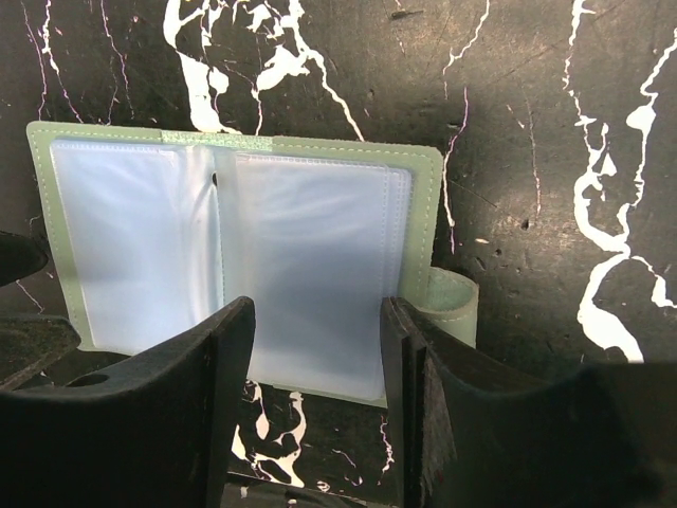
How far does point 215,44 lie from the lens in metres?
0.141

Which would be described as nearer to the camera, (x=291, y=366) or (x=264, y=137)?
(x=264, y=137)

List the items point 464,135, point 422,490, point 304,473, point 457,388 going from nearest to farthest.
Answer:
point 457,388 < point 422,490 < point 464,135 < point 304,473

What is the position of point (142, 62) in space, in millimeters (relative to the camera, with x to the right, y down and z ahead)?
(-71, -70, 149)

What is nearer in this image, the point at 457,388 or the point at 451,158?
the point at 457,388

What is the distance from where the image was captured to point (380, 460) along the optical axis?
18.7 centimetres

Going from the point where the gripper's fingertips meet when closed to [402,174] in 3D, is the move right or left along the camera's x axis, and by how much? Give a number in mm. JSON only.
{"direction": "right", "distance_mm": 29}

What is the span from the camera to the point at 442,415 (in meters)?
0.067

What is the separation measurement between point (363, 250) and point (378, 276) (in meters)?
0.011

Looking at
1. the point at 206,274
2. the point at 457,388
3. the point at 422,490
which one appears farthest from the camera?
the point at 206,274

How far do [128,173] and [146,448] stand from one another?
125 mm

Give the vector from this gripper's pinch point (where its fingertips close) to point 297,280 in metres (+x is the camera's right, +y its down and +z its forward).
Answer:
(-0.007, -0.008, 0.007)

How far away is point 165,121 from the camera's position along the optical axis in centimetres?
15.4

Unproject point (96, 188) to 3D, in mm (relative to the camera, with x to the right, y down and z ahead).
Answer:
(-96, -27, 163)

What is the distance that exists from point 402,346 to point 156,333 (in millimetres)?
127

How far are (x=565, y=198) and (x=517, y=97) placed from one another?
0.035 meters

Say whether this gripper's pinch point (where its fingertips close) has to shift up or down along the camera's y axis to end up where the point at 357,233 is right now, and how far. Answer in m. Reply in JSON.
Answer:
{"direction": "up", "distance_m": 0.025}

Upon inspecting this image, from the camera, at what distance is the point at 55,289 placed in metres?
0.195

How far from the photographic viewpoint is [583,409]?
0.036 meters

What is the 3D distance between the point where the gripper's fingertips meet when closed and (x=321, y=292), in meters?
0.008

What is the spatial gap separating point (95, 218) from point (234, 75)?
3.24 inches

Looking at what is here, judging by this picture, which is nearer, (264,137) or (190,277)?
(264,137)

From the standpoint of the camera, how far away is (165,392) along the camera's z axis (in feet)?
0.230

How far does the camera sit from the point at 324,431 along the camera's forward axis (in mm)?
188

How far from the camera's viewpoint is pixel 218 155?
0.149 meters

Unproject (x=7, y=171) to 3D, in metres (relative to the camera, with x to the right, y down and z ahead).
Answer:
(-0.144, -0.037, 0.179)

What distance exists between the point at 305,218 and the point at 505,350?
0.292 ft
